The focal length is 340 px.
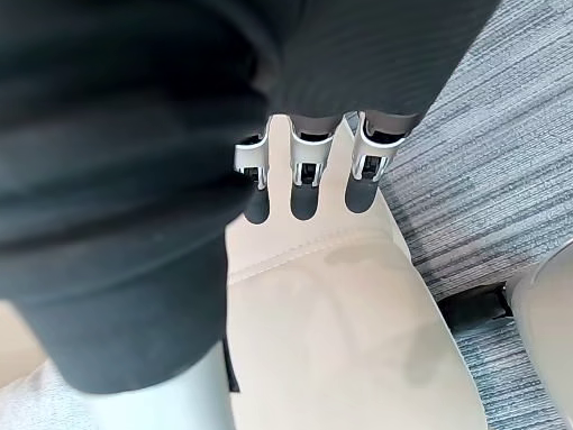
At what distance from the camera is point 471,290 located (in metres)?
0.547

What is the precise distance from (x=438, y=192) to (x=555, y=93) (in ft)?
0.725

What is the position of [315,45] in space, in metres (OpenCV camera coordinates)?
(0.006, -0.033, 0.069)

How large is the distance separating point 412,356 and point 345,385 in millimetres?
56

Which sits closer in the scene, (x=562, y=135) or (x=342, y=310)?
(x=342, y=310)

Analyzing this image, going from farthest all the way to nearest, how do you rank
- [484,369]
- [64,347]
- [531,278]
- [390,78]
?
[484,369] > [531,278] > [390,78] > [64,347]

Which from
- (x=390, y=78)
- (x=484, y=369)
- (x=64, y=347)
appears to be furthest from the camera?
(x=484, y=369)

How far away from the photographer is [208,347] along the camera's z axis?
0.226ft

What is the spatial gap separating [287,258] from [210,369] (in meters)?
0.189

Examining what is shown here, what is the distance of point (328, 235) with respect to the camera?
0.271 m

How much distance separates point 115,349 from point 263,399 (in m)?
0.197

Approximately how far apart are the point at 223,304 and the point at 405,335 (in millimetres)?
213

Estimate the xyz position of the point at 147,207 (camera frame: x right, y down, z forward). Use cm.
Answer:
(-2.2, -0.1, 5.4)

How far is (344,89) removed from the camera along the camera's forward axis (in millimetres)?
83

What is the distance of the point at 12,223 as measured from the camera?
0.049 meters

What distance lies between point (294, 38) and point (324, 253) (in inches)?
8.21

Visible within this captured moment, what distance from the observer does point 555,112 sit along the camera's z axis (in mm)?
545

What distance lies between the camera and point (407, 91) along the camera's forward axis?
0.289 ft

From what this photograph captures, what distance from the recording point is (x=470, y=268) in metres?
0.552

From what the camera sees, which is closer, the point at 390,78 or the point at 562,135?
the point at 390,78

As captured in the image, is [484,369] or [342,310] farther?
[484,369]

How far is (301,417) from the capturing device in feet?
0.716

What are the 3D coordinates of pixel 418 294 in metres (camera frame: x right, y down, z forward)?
(0.104, 0.063, 0.267)
